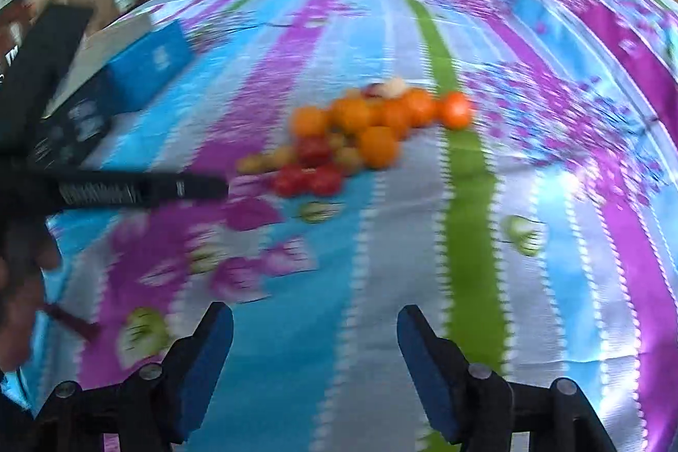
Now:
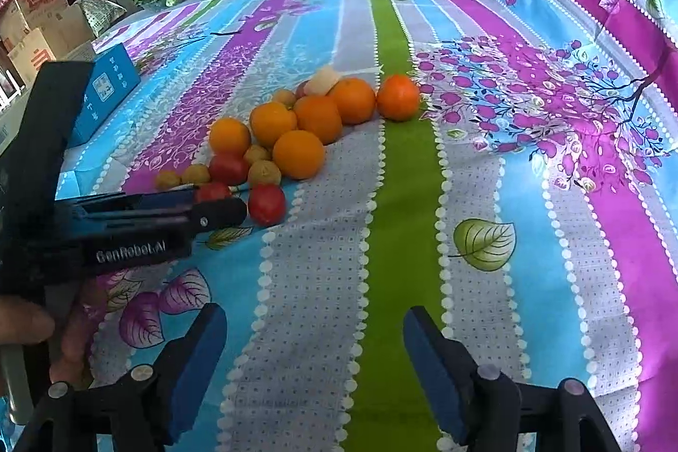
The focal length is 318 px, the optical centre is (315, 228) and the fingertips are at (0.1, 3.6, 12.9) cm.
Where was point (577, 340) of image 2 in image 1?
[591, 314]
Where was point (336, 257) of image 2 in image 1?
[417, 234]
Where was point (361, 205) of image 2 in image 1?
[435, 194]
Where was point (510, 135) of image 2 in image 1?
[542, 154]
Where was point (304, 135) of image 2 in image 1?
[386, 131]
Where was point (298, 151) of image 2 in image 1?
[379, 144]
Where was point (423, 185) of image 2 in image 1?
[478, 184]
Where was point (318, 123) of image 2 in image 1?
[393, 123]
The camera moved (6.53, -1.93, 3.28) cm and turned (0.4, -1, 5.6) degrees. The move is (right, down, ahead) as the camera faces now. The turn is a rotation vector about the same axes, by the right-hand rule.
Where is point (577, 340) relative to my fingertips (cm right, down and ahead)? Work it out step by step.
Same point in image 1: (591, 314)
Lens distortion: too large to triangulate
Depth ≈ 12.6 cm
Right of the camera ≈ 14.9 cm
Down from the camera ≈ 6.4 cm
From the fingertips = (right, down, depth) - fingertips = (14.9, 6.4, 12.6) - (0.1, 3.6, 12.9) = (14.8, 2.8, -0.3) cm
Between the fingers? no
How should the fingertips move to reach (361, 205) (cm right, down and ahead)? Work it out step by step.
Same point in image 1: (435, 194)
Lens distortion: too large to triangulate
Depth ≈ 18.8 cm
Right of the camera = (x - centre x) * depth / focal length = (361 - 315) * 18.8 / 318 = 2.7 cm
Down from the camera = (y - centre y) * depth / focal length = (205 - 228) * 18.8 / 318 = -1.4 cm
From the fingertips = (right, down, depth) - fingertips = (2.7, -1.4, 18.8) - (0.1, 3.6, 12.9) = (2.6, -5.0, 5.9) cm
Between the fingers? no
